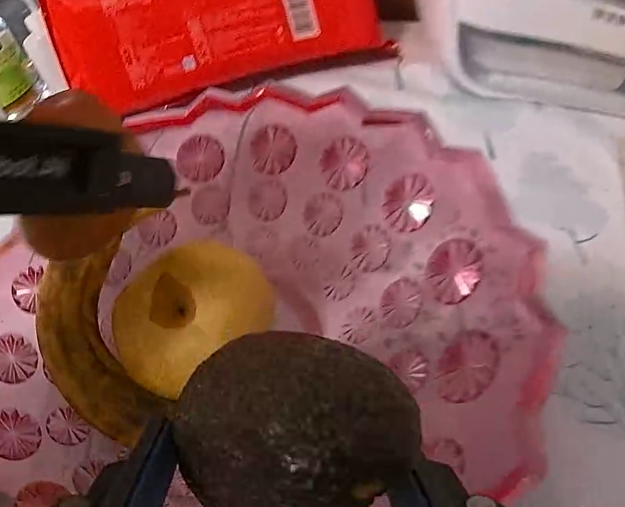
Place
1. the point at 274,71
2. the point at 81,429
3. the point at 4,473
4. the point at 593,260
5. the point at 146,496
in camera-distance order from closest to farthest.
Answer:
the point at 146,496 → the point at 4,473 → the point at 81,429 → the point at 593,260 → the point at 274,71

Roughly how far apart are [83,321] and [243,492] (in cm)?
13.7

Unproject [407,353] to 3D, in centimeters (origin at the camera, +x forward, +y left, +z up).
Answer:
(17.2, -4.1, -4.2)

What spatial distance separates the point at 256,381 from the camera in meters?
0.082

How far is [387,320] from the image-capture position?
0.189 m

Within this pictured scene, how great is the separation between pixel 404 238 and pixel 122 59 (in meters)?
0.278

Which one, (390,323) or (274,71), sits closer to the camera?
(390,323)

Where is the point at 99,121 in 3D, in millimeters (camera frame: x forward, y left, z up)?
(134, 76, 51)

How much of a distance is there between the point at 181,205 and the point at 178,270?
0.084m

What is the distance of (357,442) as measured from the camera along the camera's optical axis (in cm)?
6.8

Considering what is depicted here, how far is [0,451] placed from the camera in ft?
0.436

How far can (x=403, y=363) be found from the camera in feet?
0.559

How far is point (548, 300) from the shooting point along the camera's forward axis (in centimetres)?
20.4

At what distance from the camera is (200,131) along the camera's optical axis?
0.235 metres

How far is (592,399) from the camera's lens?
6.62 inches

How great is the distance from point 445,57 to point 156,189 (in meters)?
0.272

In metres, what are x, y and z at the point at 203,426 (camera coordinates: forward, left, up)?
(0.085, 0.024, -0.038)

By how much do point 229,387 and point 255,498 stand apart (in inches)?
0.97

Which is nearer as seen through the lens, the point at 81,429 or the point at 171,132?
the point at 81,429

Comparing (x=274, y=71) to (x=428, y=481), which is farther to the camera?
(x=274, y=71)

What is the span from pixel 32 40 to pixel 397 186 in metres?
0.432

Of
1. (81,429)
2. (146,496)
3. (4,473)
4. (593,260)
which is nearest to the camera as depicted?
(146,496)

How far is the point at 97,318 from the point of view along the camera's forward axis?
184 millimetres
